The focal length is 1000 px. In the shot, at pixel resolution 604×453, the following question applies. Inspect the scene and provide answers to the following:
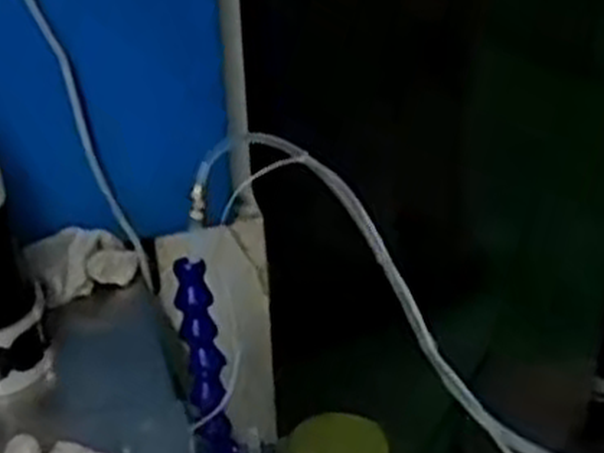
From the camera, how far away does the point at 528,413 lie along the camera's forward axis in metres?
1.74

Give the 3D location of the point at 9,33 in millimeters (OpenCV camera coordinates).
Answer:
(-214, -141, 740)

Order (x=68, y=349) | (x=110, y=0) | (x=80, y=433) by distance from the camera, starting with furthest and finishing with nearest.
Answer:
(x=110, y=0) > (x=68, y=349) > (x=80, y=433)

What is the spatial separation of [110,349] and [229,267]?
0.15m

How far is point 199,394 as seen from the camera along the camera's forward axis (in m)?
0.64

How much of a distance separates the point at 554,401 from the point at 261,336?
0.91 m

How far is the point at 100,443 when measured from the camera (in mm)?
705

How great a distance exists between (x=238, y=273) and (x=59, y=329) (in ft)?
0.61

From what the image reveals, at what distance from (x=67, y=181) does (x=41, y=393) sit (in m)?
0.18

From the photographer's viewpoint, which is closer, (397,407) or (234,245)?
(234,245)

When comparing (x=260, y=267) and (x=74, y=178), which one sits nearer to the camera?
(x=74, y=178)

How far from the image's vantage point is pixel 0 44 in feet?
2.45

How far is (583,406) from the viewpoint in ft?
5.60

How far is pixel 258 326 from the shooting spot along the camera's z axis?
3.152 ft

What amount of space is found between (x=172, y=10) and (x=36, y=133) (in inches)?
6.23

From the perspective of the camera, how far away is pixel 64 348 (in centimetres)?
78.7

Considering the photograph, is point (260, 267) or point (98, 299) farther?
point (260, 267)

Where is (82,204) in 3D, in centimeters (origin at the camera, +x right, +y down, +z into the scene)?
(-18.1, -1.8, 83.2)

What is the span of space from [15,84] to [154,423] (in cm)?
27.7

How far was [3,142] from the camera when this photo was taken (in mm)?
807

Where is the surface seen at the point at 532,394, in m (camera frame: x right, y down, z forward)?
(0.398, 0.290, 1.718)

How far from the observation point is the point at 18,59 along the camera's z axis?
0.76 metres

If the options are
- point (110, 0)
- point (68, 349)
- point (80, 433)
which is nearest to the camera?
point (80, 433)
